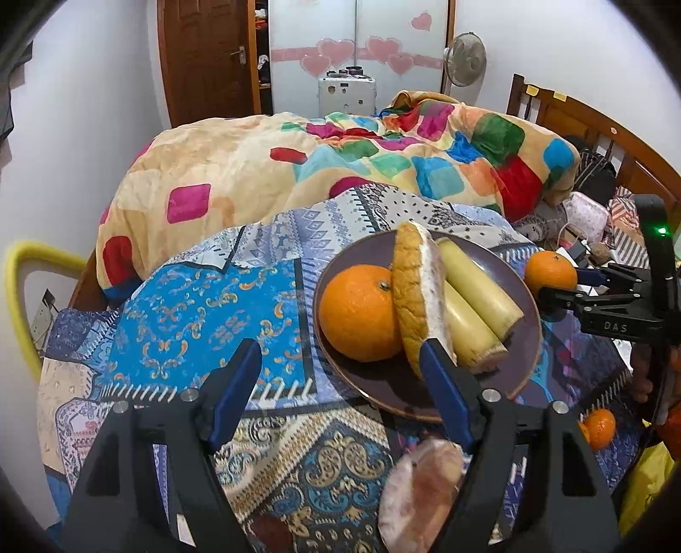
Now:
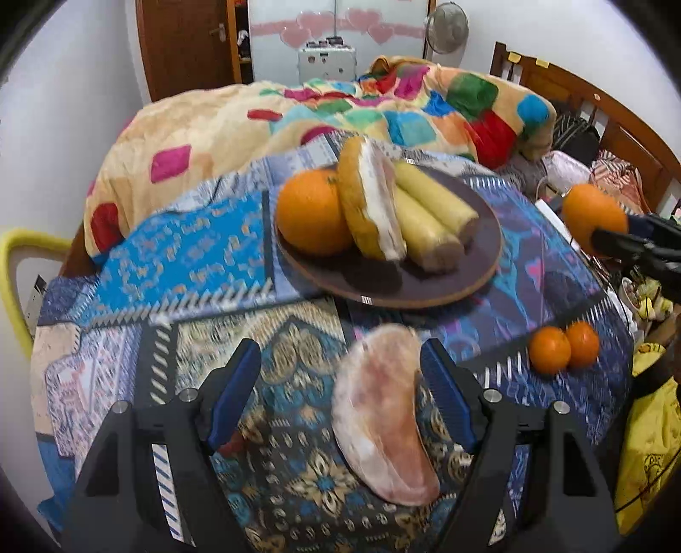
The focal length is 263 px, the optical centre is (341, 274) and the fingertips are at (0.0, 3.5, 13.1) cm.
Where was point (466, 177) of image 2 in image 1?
[502, 249]
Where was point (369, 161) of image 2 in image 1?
[428, 270]
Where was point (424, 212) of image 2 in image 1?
[469, 311]
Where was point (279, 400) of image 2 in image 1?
[325, 502]
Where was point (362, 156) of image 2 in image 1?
[422, 265]
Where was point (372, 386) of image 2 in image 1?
[418, 498]
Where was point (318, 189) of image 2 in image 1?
[371, 300]
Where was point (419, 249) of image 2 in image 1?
[467, 359]
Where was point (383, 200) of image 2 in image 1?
[442, 319]
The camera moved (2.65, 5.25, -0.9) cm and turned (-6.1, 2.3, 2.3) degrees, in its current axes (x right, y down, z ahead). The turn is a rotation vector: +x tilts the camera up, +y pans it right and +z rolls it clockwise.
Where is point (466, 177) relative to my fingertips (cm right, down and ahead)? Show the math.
Match in image 1: (502, 249)
Lens distortion: too large to triangulate
Depth by eye ≈ 27.9 cm
Right of the camera ≈ 15.2 cm
Down from the camera ≈ -11.9 cm
From the fingertips = (right, down, depth) - fingertips = (15.2, -11.9, 27.9) - (0.0, 3.5, 13.1) = (15.2, -15.4, 14.8) cm
Between the fingers? no
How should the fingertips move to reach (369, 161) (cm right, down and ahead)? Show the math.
Match in image 1: (428, 270)
Lens distortion: too large to triangulate
Depth by eye ≈ 15.5 cm
Right of the camera ≈ 1.8 cm
Down from the camera ≈ -7.2 cm
From the fingertips = (right, down, depth) - fingertips = (1.8, -7.2, 15.5) - (0.0, 3.5, 13.1) = (1.8, -10.7, 2.4) cm
Between the fingers? no
